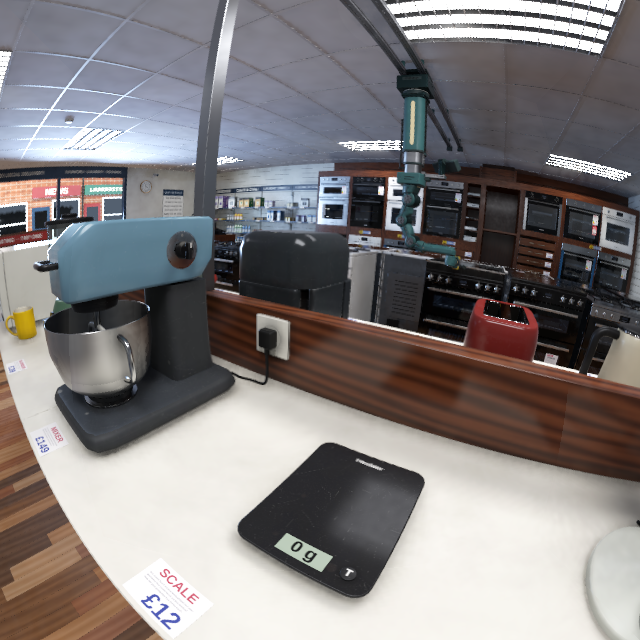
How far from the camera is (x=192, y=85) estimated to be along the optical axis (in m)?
2.121

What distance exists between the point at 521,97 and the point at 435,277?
67.12 inches

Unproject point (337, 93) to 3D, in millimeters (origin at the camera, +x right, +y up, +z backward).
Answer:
(159, 2064, -2410)

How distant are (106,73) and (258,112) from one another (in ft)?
5.830

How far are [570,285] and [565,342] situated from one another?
504mm

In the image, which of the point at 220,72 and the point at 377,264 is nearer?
the point at 220,72

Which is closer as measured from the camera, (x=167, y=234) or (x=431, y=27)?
(x=167, y=234)

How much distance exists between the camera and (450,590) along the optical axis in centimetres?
23.9

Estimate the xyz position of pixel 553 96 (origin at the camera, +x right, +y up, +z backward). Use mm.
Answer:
(1761, 1686, -1533)

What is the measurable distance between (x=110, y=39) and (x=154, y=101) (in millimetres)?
1313

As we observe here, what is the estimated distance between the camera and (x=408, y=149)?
1878 mm

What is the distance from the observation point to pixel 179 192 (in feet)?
22.732

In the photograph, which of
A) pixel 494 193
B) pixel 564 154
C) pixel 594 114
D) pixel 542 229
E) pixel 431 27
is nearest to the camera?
pixel 431 27

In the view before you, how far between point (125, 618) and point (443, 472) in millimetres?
1173

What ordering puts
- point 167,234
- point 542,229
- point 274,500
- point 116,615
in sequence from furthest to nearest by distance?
point 542,229
point 116,615
point 167,234
point 274,500

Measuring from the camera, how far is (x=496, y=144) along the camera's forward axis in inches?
122.43

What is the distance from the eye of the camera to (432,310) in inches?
90.99

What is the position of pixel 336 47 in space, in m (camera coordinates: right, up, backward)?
(0.109, 1.805, -1.580)

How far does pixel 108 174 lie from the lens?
5.203m

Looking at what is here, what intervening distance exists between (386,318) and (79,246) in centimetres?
307.9

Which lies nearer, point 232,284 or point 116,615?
point 116,615

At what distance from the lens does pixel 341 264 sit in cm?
91.3

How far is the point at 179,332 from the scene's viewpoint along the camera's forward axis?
1.867ft
